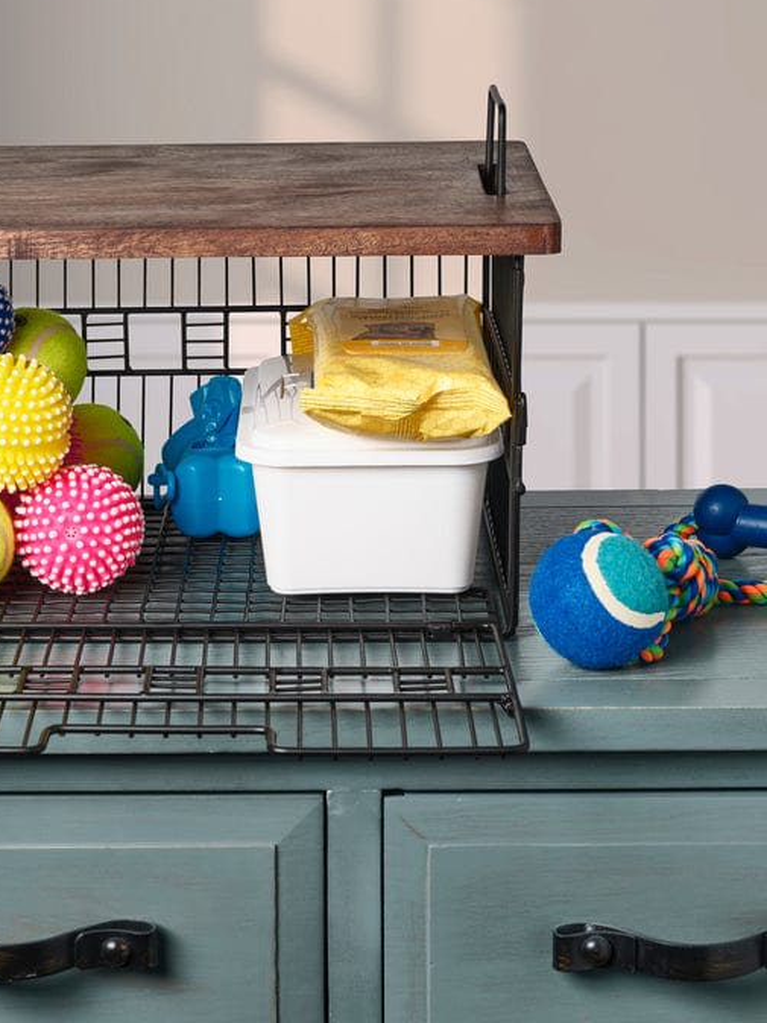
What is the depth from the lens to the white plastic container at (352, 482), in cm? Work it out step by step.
Opposite edges: (236, 452), (502, 452)
Physical span parallel to the image plane: about 13.0 cm
Apparent span = 502 - 236 = 266 px
Focal length: about 3320 px
Depth = focal length * physical span / apparent span = 3320 * 13.0 / 266 = 162.3 cm
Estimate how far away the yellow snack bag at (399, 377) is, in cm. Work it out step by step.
Opposite edges: (300, 402), (507, 397)
Physical span parallel to the image plane: about 9.9 cm
Apparent span = sqrt((507 - 300)^2 + (402 - 397)^2) = 207 px
Depth = focal length * physical span / apparent span = 3320 * 9.9 / 207 = 158.8 cm
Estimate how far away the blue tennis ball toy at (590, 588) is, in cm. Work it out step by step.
Opposite edges: (598, 524), (598, 670)
Physical span parallel to the image plane: about 6.8 cm
Apparent span = 670 - 524 = 146 px
Depth = focal length * physical span / apparent span = 3320 * 6.8 / 146 = 154.6 cm
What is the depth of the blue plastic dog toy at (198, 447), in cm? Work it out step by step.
Opposite edges: (214, 376), (235, 538)
Physical span parallel to the image plane: about 8.7 cm
Apparent span = sqrt((235 - 214)^2 + (538 - 376)^2) = 163 px
Depth = focal length * physical span / apparent span = 3320 * 8.7 / 163 = 177.2 cm
